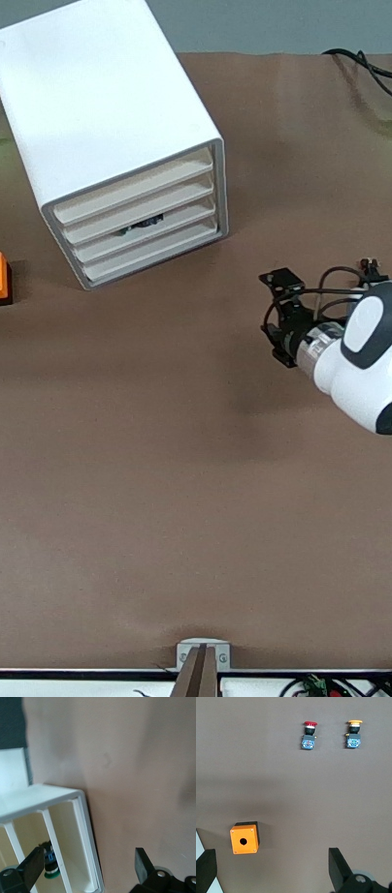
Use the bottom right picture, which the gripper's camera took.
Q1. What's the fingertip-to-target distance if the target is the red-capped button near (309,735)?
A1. 44.0 centimeters

